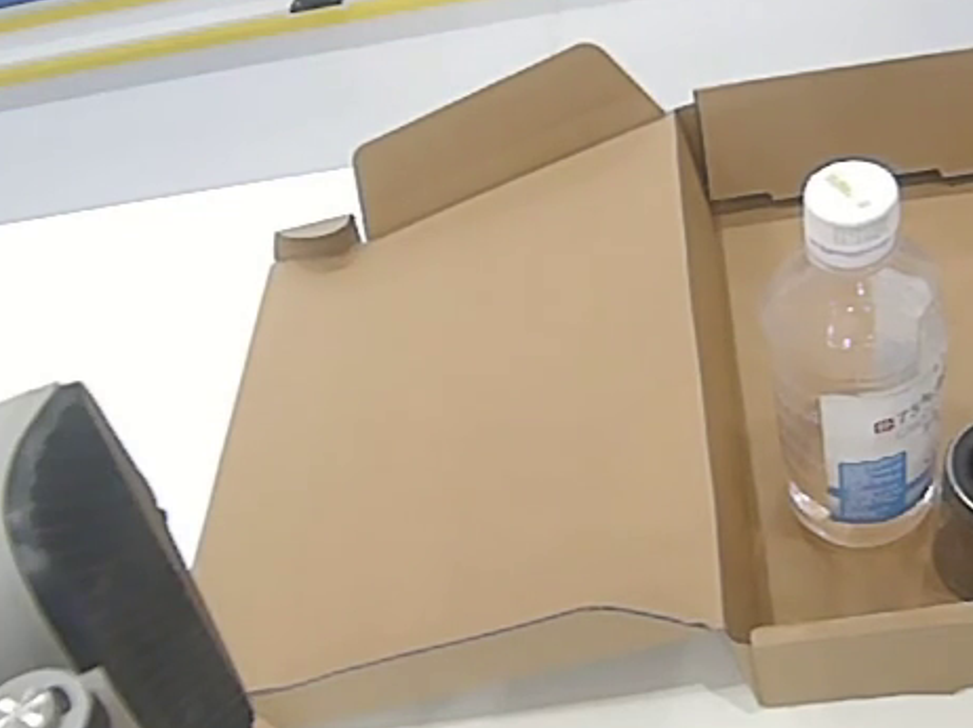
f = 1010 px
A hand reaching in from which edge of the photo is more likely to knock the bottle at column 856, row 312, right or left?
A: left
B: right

B

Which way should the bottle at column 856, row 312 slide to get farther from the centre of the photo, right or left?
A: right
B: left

A

